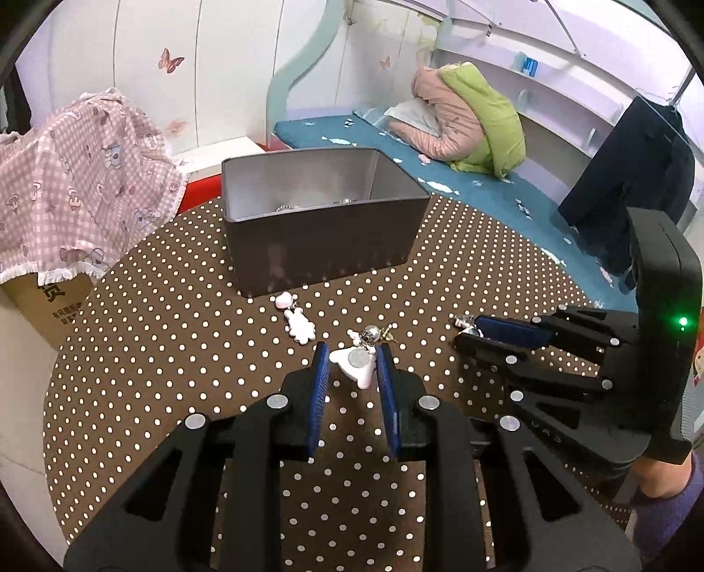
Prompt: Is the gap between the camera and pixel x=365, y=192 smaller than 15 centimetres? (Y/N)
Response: N

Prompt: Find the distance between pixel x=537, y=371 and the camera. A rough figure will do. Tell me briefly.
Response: I'd estimate 11 centimetres.

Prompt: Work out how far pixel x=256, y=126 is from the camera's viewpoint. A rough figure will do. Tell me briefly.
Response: Maybe 119 centimetres.

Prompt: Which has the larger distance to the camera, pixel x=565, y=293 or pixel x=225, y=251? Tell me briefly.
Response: Pixel x=565, y=293 is the farther one.

